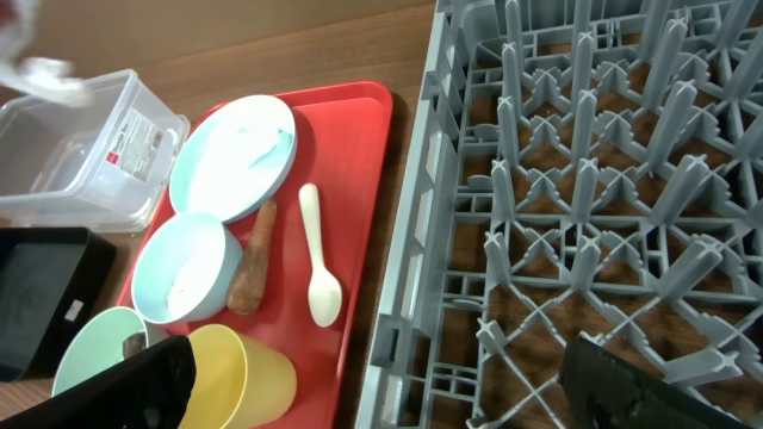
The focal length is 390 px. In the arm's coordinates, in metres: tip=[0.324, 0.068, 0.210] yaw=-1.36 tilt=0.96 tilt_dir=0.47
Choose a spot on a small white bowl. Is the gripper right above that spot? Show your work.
Small white bowl: pixel (188, 257)
Spot straight below the gripper: (478, 395)
Offset right in the picture: about -0.295 m
Offset up in the picture: about 0.139 m
Picture right, in the arm's axes = (cos(yaw), sin(yaw)) = (cos(-1.36), sin(-1.36)) = (0.209, -0.978)
Picture up, in the arm's axes = (-sin(yaw), cos(yaw)) = (0.978, 0.209)
Move = offset right * picture right + offset up * picture up = -0.295 * (0.209, -0.978) + 0.139 * (0.978, 0.209) = (0.074, 0.318) m
New position = tip + move = (0.324, 0.068) + (0.074, 0.318) = (0.398, 0.386) m
Distance to move = sqrt(0.074^2 + 0.318^2) = 0.326 m
Lined up (within 0.02 m)? 0.326 >= 0.02, so no
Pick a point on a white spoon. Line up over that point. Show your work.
White spoon: pixel (324, 292)
Spot straight below the gripper: (478, 395)
Offset right in the picture: about -0.128 m
Offset up in the picture: about 0.087 m
Picture right, in the arm's axes = (cos(yaw), sin(yaw)) = (cos(-1.36), sin(-1.36)) = (0.209, -0.978)
Picture up, in the arm's axes = (-sin(yaw), cos(yaw)) = (0.978, 0.209)
Move = offset right * picture right + offset up * picture up = -0.128 * (0.209, -0.978) + 0.087 * (0.978, 0.209) = (0.058, 0.143) m
New position = tip + move = (0.324, 0.068) + (0.058, 0.143) = (0.382, 0.211) m
Distance to move = sqrt(0.058^2 + 0.143^2) = 0.154 m
Lined up already (within 0.02 m)? 0.154 >= 0.02, so no
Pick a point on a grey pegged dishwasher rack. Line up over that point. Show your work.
Grey pegged dishwasher rack: pixel (698, 47)
Spot straight below the gripper: (478, 395)
Offset right in the picture: about 0.211 m
Offset up in the picture: about 0.263 m
Picture right, in the arm's axes = (cos(yaw), sin(yaw)) = (cos(-1.36), sin(-1.36)) = (0.209, -0.978)
Picture up, in the arm's axes = (-sin(yaw), cos(yaw)) = (0.978, 0.209)
Move = offset right * picture right + offset up * picture up = 0.211 * (0.209, -0.978) + 0.263 * (0.978, 0.209) = (0.301, -0.151) m
New position = tip + move = (0.324, 0.068) + (0.301, -0.151) = (0.625, -0.083) m
Distance to move = sqrt(0.301^2 + (-0.151)^2) = 0.337 m
Lined up already (within 0.02 m)? 0.337 >= 0.02, so no
